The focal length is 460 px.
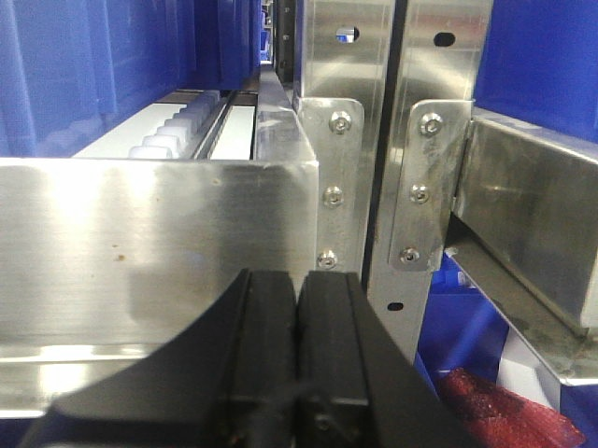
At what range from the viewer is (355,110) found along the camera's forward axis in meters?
0.283

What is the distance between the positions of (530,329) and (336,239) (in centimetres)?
13.1

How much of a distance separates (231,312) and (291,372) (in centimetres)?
1.8

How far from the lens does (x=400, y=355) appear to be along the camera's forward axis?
8.2cm

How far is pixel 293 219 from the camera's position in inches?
6.80

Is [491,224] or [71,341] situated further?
[491,224]

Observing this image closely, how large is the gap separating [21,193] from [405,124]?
19.5 centimetres

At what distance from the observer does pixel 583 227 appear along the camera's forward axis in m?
0.209

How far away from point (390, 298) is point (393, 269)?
30mm

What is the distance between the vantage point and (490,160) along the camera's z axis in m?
0.284

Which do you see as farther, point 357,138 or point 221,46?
point 221,46

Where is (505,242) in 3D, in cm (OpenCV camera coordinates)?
(12.9, 2.3, 27.5)

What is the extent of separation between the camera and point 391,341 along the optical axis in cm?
8.7

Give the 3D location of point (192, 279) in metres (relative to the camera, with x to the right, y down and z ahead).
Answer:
(-0.036, 0.029, 0.175)

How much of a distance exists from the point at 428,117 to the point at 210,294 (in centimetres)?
17.1

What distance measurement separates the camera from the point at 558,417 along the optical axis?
0.788 m

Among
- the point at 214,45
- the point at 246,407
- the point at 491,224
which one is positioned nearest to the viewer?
the point at 246,407

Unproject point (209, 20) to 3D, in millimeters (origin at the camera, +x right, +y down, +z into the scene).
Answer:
(-104, -244, 617)

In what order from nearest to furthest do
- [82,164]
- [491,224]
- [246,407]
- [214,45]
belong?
[246,407] → [82,164] → [491,224] → [214,45]

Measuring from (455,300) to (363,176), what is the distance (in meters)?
0.671

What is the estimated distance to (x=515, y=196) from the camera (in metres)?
0.263

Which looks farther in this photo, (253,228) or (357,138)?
(357,138)

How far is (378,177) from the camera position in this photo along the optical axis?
0.296 m
